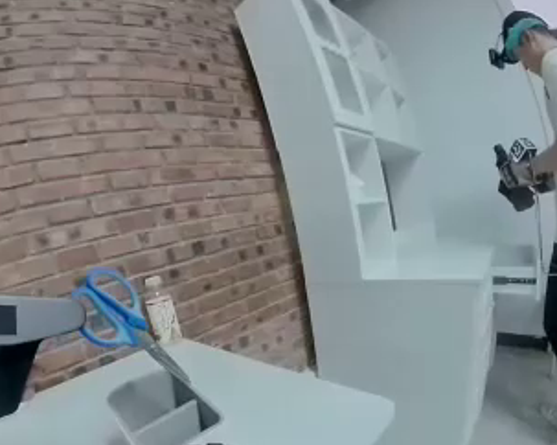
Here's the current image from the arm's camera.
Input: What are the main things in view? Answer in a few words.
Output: Scissors, bottle, divided container, table, white cabinet, brick wall, person
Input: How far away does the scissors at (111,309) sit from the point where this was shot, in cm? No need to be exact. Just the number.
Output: 19
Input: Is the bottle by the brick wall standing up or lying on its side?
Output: The bottle is standing upright.
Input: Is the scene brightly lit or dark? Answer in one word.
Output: Bright
